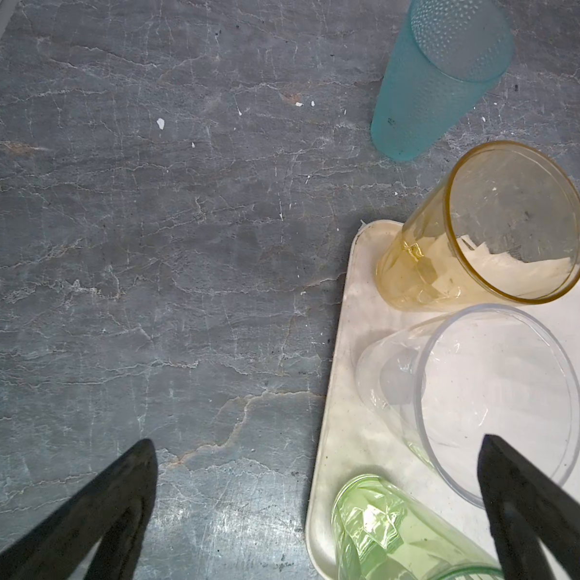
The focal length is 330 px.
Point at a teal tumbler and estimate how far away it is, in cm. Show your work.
Position in the image: (430, 69)
Opposite edges: (390, 59), (482, 96)
Size in the image = sqrt((482 - 390)^2 + (96 - 59)^2) = 99 px
Actual size ≈ 7.1 cm
Depth = focal length * actual size / size in the image = 330 * 7.1 / 99 = 23.7 cm
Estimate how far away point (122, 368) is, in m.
0.250
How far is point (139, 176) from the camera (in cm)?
28.2
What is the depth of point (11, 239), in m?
0.255
